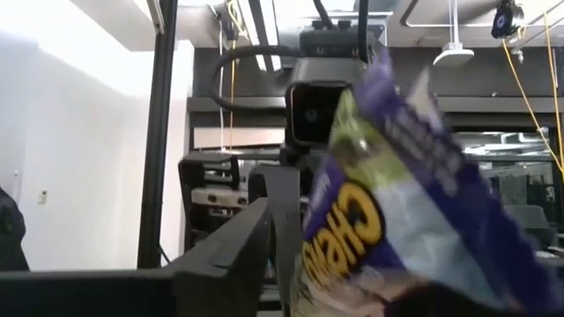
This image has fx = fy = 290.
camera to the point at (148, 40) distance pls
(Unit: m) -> About 3.28 m.
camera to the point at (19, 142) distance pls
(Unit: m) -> About 2.49 m.
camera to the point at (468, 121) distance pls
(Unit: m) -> About 3.23 m.
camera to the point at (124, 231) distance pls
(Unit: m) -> About 3.30 m.
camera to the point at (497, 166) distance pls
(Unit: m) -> About 3.20 m.
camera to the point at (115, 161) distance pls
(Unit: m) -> About 3.24 m.
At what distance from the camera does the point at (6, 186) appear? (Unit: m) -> Depth: 2.41 m.
